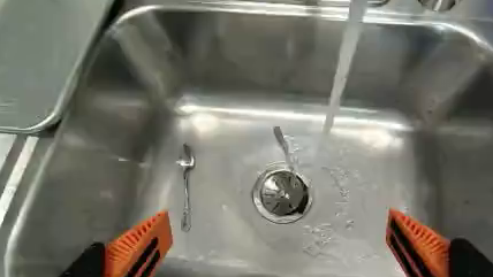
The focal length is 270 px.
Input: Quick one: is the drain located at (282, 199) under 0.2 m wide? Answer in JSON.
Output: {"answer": true}
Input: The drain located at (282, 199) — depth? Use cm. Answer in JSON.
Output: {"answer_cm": 51.5}
